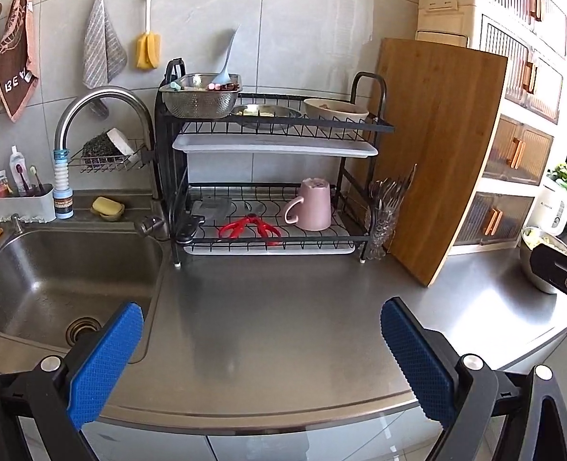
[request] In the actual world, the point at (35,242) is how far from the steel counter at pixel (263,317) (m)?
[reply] Around 0.718m
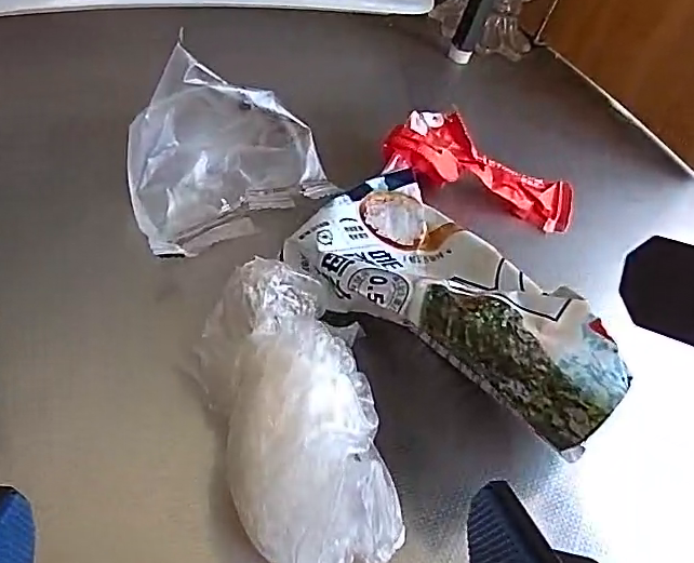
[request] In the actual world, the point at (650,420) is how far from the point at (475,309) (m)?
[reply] Around 0.107m
